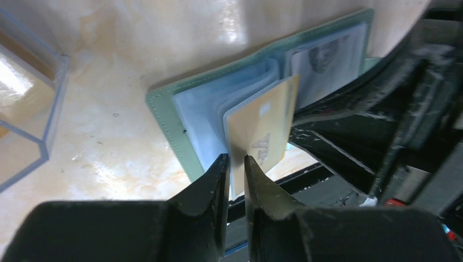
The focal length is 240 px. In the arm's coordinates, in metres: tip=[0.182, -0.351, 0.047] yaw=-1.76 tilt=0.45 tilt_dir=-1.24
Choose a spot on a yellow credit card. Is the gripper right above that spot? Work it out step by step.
Yellow credit card: at (257, 121)
Spot straight below the gripper: (235, 161)
Gap right in the picture ≈ 0.015 m
Gap up in the picture ≈ 0.026 m
Picture right, in the arm's axes = (cos(yaw), sin(yaw)) = (cos(-1.76), sin(-1.76)) = (-0.188, -0.982)
Picture up, in the arm's axes = (-sin(yaw), cos(yaw)) = (0.982, -0.188)
Move = gap right × picture right + gap up × picture up = 0.015 × (-0.188, -0.982) + 0.026 × (0.982, -0.188) = (0.023, -0.020) m
New position = tip + move = (0.182, -0.351) + (0.023, -0.020) = (0.205, -0.371) m
Distance to move = √(0.023² + (-0.020)²) = 0.030 m
Lined up (within 0.02 m)? 0.030 ≥ 0.02, so no
